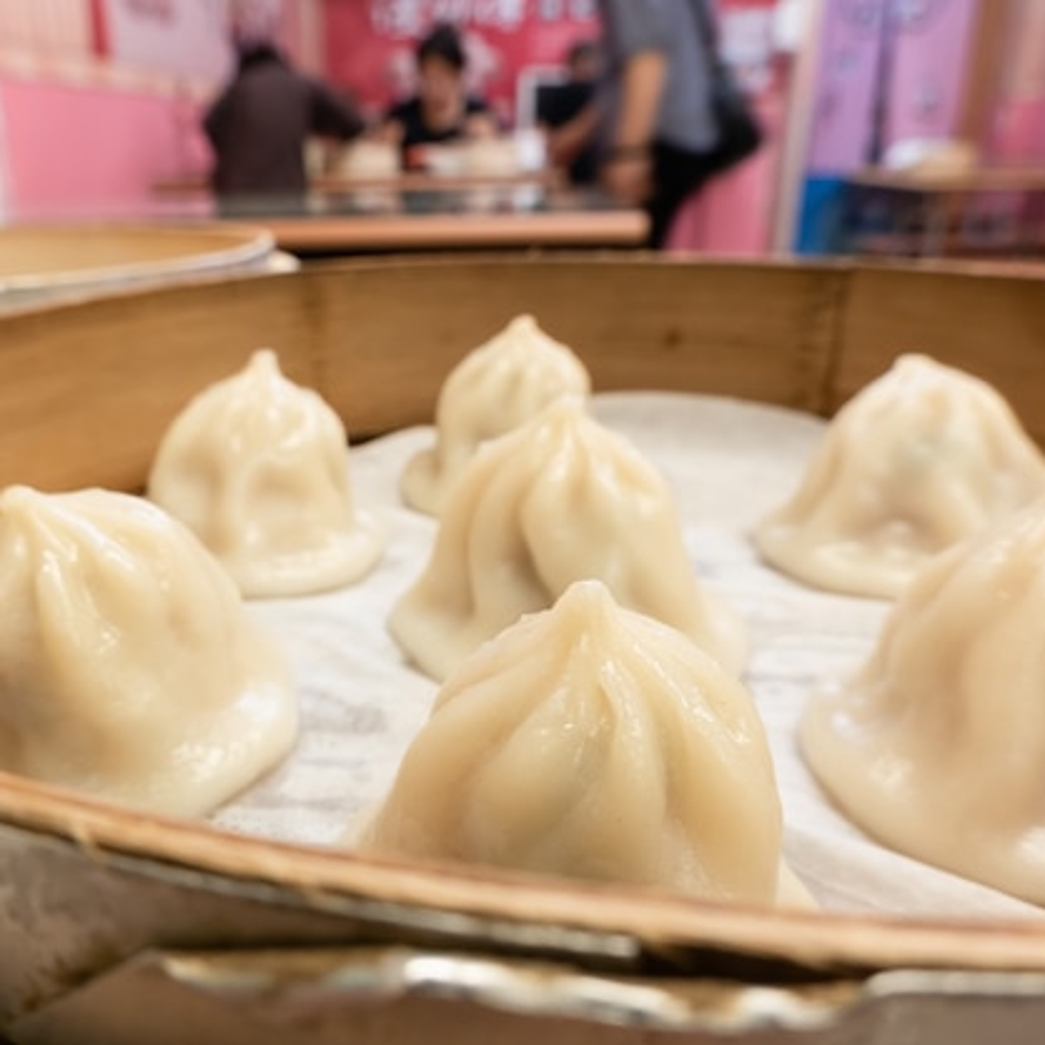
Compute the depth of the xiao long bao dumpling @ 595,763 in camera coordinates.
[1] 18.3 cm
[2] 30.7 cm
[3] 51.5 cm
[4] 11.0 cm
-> [1] 18.3 cm
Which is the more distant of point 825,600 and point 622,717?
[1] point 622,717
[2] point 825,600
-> [2] point 825,600
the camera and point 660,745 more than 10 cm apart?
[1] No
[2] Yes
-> [2] Yes
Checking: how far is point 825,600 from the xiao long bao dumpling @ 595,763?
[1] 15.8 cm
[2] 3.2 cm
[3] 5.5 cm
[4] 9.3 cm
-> [4] 9.3 cm
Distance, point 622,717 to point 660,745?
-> 0.7 cm
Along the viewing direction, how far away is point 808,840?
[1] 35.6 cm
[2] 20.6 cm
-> [2] 20.6 cm
